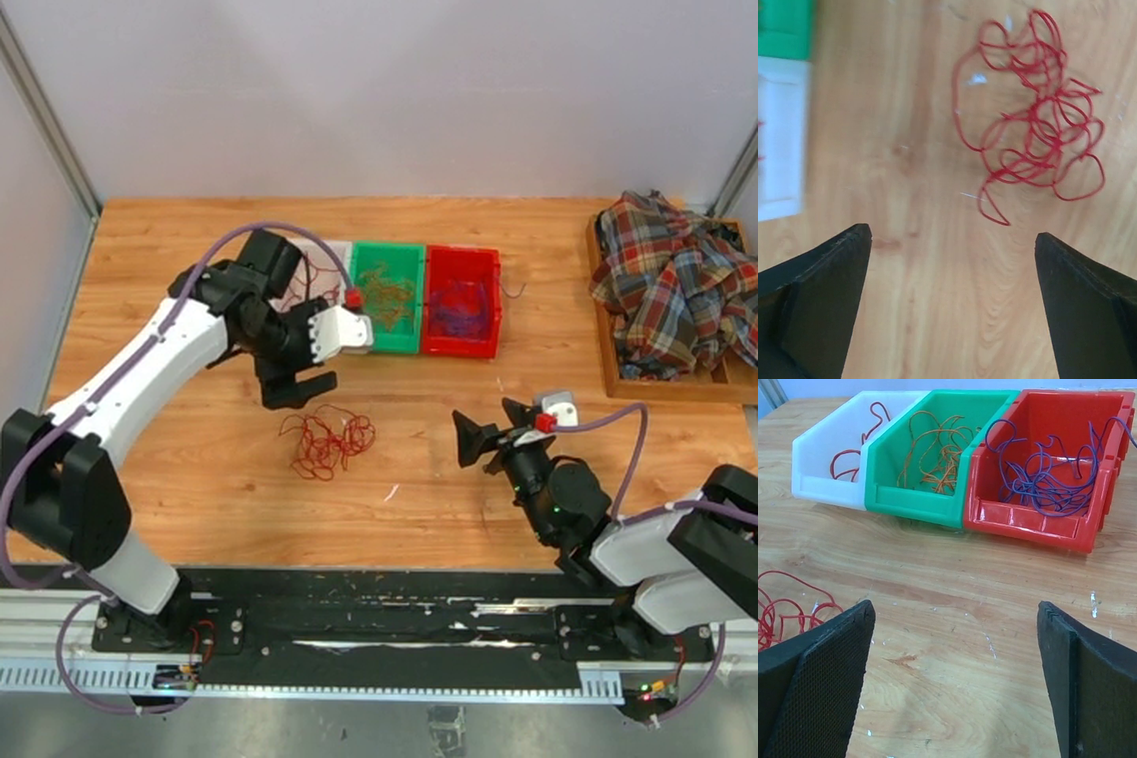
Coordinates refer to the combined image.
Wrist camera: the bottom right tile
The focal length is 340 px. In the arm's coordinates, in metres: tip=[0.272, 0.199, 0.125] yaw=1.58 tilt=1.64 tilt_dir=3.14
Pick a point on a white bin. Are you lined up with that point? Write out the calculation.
White bin: at (820, 466)
Going straight down, the gripper lands at: (992, 713)
Error right in the image ≈ -0.203 m
Error up in the image ≈ 0.306 m
Image right, in the arm's axes = (cos(yaw), sin(yaw)) = (cos(1.58), sin(1.58)) = (-0.009, 1.000)
Image up, in the arm's axes = (-sin(yaw), cos(yaw)) = (-1.000, -0.009)
Move = error right · image right + error up · image up = -0.203 · (-0.009, 1.000) + 0.306 · (-1.000, -0.009) = (-0.304, -0.206) m
Goal = tip + move = (0.272, 0.199) + (-0.304, -0.206) = (-0.032, -0.007) m
Distance to move = √((-0.304)² + (-0.206)²) = 0.367 m
Lined up (within 0.02 m)? 0.367 ≥ 0.02, so no
